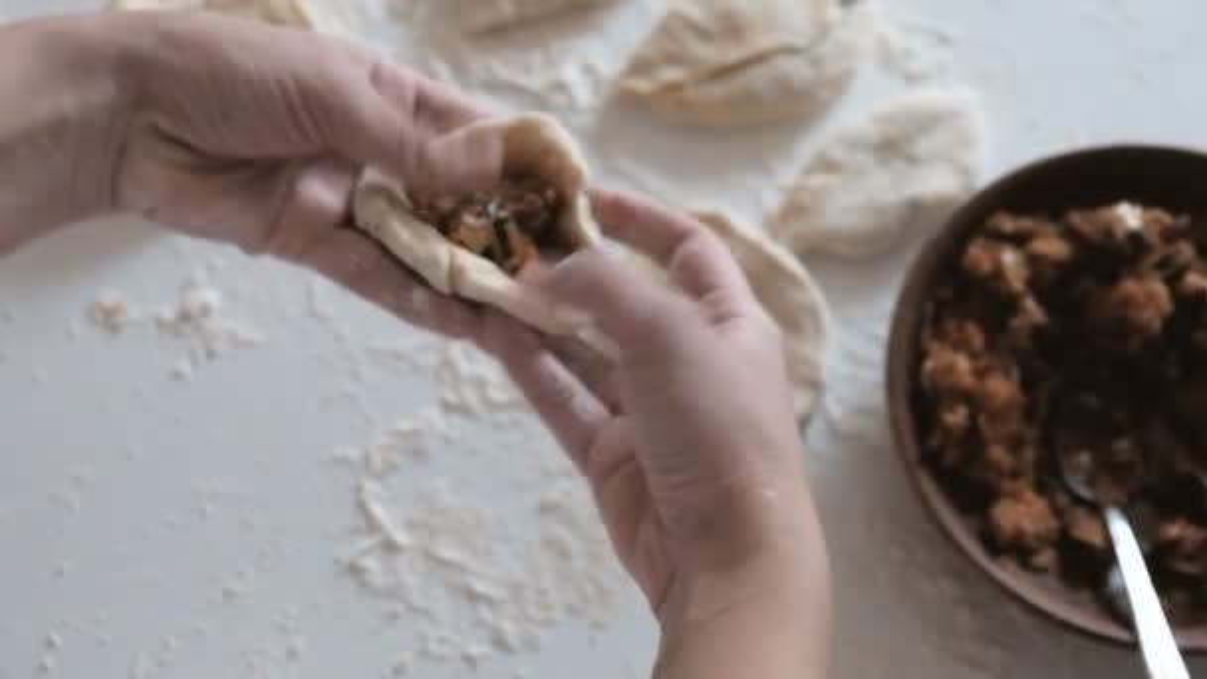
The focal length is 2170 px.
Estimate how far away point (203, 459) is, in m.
0.818
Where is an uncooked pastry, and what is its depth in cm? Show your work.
Pixel: (475, 269)
Edge pixels: (386, 247), (586, 199)
Size in pixels = √((586 − 386)² + (247 − 199)²) = 206 px
Real size ≈ 6.8 cm
Distance = focal length × real size ÷ size in pixels = 2170 × 6.8 ÷ 206 = 71.6 cm
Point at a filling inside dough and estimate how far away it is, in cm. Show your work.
Pixel: (499, 221)
Edge pixels: (411, 209), (556, 225)
Size in pixels = √((556 − 411)² + (225 − 209)²) = 146 px
Real size ≈ 4.9 cm
Distance = focal length × real size ÷ size in pixels = 2170 × 4.9 ÷ 146 = 72.8 cm
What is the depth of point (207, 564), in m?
0.807
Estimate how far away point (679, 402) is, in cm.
64.8
